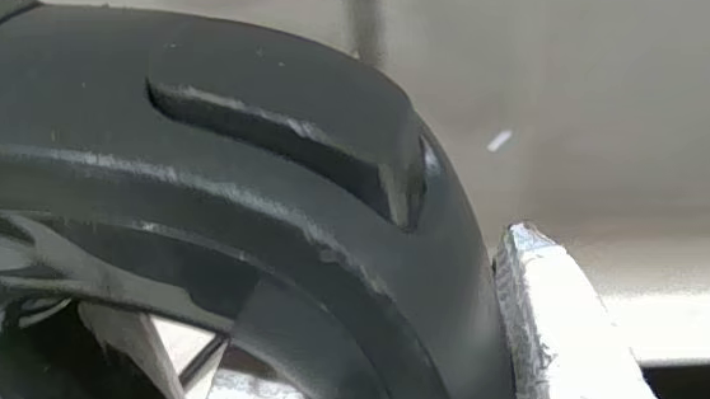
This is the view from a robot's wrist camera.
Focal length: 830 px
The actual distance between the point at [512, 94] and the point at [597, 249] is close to 115 mm.
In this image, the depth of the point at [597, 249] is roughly 486 mm.
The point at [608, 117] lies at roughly 442 mm from the camera.
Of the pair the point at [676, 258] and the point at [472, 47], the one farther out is the point at [676, 258].
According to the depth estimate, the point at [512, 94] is 431 mm from the camera.
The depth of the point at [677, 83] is 433 mm.
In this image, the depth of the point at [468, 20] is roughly 407 mm.
